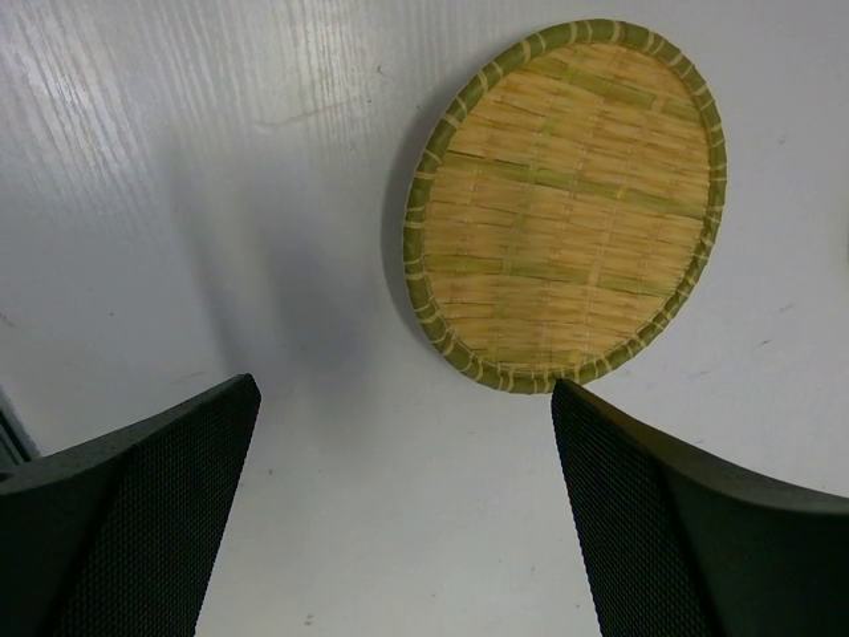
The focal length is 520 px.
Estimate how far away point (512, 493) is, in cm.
33.4
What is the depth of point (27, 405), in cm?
21.4
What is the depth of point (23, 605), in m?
0.066
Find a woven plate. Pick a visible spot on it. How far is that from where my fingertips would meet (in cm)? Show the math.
Where the fingertips would meet: pixel (401, 383), depth ≈ 14.9 cm
Woven plate: pixel (567, 195), depth ≈ 25.4 cm
Ahead = object depth - fingertip depth = 25.4 - 14.9 = 10.5 cm
Right of the fingertips ≈ 7.7 cm
Down from the fingertips ≈ -7.9 cm
Distance = √(ahead² + right² + down²) = √(10.5² + 7.7² + (-7.9)²) = 15.2 cm
